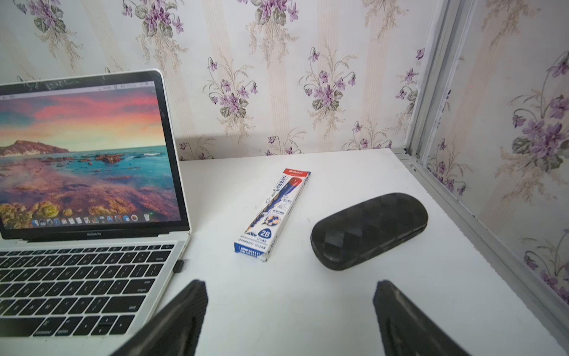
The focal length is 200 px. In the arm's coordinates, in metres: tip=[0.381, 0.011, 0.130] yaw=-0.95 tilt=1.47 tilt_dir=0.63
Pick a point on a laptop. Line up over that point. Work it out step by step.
Laptop: at (77, 277)
Spot straight below the gripper: below the image
Offset right in the image ≈ -0.267 m
Offset up in the image ≈ 0.088 m
Image right, in the arm's axes = (cos(yaw), sin(yaw)) = (cos(-0.95), sin(-0.95)) = (0.582, -0.813)
Image up, in the arm's axes = (-sin(yaw), cos(yaw)) = (0.813, 0.582)
Move = offset right × image right + offset up × image up = -0.267 × (0.582, -0.813) + 0.088 × (0.813, 0.582) = (-0.084, 0.268) m
Goal = tip + move = (0.381, 0.011) + (-0.084, 0.268) = (0.297, 0.279) m
Length of the move = √((-0.084)² + 0.268²) = 0.281 m
Lined up already (within 0.02 m)? 0.281 ≥ 0.02, so no
